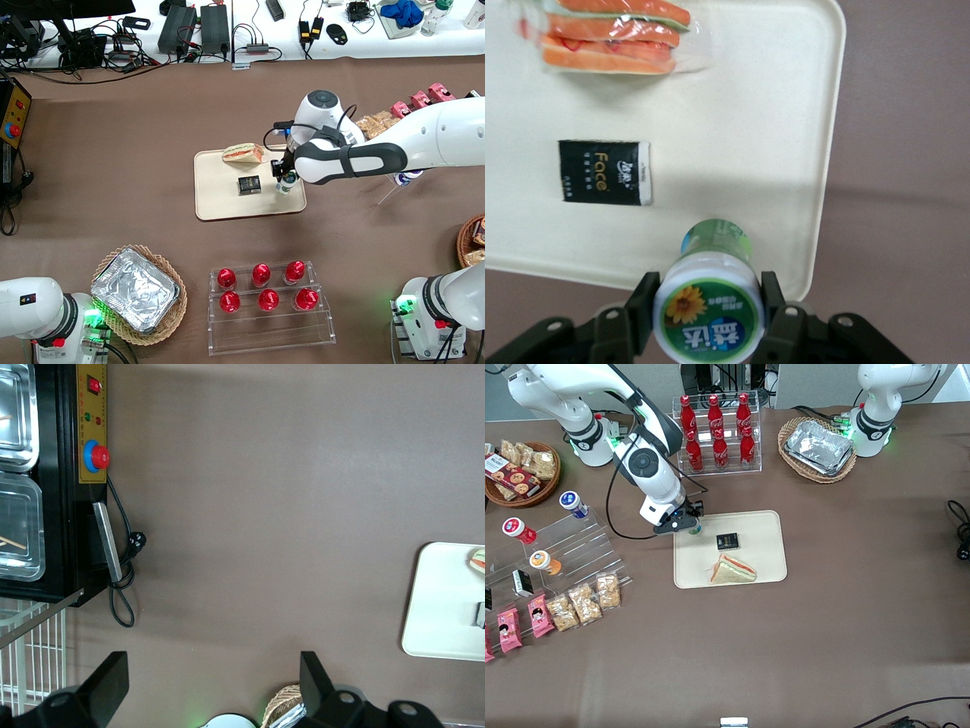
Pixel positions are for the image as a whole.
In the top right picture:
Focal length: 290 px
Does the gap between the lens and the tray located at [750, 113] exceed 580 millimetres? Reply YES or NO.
NO
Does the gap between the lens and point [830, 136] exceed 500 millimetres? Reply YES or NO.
NO
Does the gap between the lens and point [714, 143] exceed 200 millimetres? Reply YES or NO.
YES
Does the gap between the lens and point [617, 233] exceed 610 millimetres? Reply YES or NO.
NO
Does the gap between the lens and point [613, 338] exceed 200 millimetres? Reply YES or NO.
NO
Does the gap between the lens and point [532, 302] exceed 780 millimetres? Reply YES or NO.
NO
